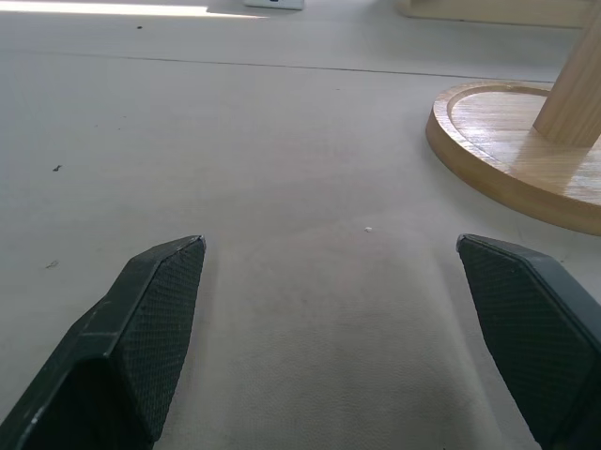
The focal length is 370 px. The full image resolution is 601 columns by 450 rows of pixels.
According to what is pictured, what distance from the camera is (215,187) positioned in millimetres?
145

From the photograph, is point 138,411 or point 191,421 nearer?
point 138,411

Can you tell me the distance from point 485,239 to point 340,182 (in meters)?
0.070

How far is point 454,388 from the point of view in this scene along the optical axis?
0.089 meters

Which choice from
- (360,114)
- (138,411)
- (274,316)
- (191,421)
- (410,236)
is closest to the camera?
(138,411)

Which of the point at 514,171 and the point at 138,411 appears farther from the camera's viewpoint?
the point at 514,171

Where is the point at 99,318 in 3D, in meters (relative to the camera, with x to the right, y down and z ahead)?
(-0.033, 0.015, 0.061)

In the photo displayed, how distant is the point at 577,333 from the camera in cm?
5.9

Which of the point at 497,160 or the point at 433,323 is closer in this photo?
the point at 433,323

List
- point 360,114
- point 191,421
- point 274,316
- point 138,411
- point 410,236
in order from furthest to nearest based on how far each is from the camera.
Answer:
point 360,114 → point 410,236 → point 274,316 → point 191,421 → point 138,411

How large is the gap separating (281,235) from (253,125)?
0.081 meters

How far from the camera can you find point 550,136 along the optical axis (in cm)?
17.2

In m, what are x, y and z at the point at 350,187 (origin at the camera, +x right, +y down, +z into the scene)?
(0.020, -0.016, 0.150)

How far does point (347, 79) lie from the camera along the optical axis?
238 mm

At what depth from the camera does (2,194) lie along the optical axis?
0.442ft

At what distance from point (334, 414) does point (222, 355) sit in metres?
0.031

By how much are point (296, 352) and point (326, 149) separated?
0.105 metres

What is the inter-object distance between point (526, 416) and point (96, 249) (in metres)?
0.122

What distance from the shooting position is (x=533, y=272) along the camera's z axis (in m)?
0.070

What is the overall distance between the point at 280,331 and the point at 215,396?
0.90 inches

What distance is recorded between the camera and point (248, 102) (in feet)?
0.666

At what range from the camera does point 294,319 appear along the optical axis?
102 mm

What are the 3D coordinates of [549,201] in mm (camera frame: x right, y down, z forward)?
(93, -10, 137)
